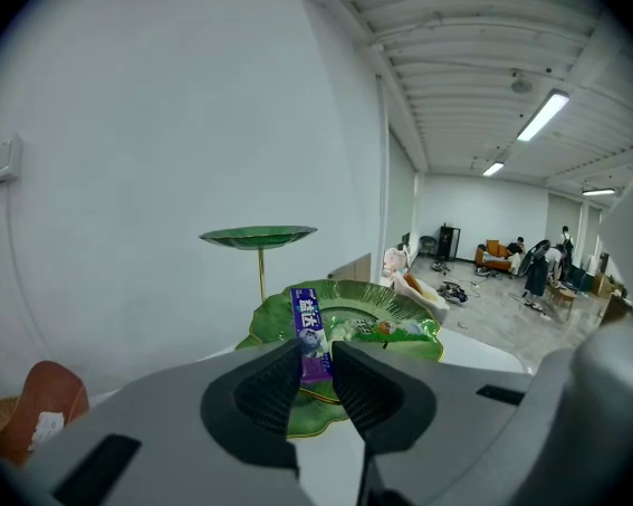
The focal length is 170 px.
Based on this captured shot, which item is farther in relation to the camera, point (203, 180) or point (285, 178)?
point (285, 178)

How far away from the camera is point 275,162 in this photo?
0.528 meters

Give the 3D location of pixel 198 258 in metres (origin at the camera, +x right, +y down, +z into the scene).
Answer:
(-0.309, 0.013, 0.387)

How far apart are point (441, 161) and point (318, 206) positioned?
4.497 metres

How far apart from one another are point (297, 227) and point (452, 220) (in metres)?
5.454

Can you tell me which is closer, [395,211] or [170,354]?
[170,354]

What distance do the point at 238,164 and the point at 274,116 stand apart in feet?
0.764

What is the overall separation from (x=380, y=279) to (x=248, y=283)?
4.628ft

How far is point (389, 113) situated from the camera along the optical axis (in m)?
1.721

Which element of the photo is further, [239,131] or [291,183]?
[291,183]

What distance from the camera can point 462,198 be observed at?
146.53 inches

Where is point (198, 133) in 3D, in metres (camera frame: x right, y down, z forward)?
(-0.296, -0.305, 0.323)

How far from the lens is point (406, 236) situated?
358.4cm

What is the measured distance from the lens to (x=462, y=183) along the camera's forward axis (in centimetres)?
360.1

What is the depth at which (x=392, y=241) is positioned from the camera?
2.676m

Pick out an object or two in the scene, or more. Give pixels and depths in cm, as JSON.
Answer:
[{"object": "purple stick-shaped packet", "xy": [310, 332], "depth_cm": 11.9}, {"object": "small colourful packet", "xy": [399, 332], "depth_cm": 14.1}]

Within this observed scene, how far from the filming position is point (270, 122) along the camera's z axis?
1.565ft

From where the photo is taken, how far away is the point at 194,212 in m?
0.364
